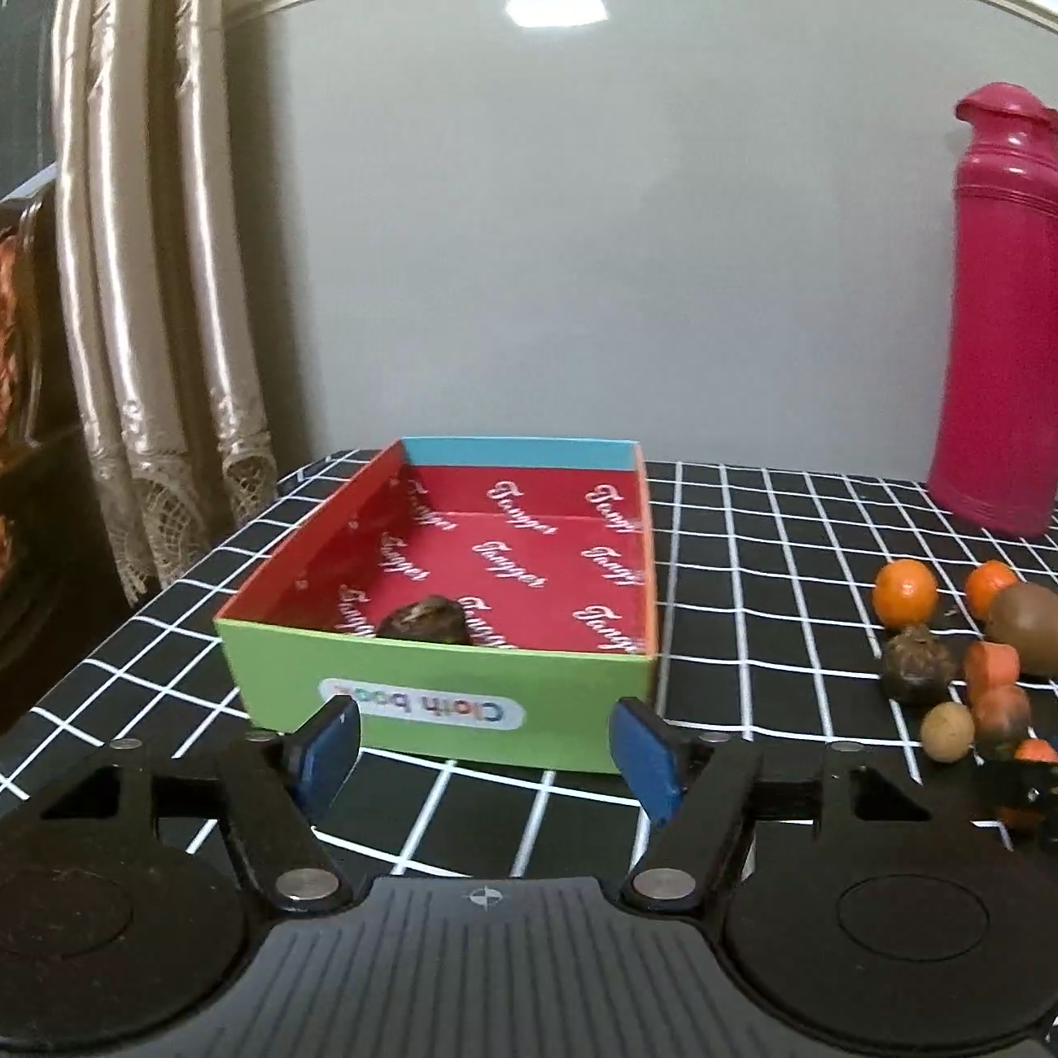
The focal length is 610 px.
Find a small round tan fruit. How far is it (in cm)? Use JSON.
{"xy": [945, 729], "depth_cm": 18.8}
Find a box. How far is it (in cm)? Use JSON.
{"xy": [534, 531], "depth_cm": 40.7}
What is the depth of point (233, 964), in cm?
4.6
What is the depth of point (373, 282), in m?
0.569
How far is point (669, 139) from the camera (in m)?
0.426
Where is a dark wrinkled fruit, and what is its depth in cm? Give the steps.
Pixel: (435, 618)
Edges: (388, 614), (465, 622)
Apparent size = sqrt((465 - 388)**2 + (622 - 614)**2) = 77 px
Physical size ~ 3.5 cm
Depth = focal length * physical size / apparent size = 610 * 3.5 / 77 = 27.7 cm
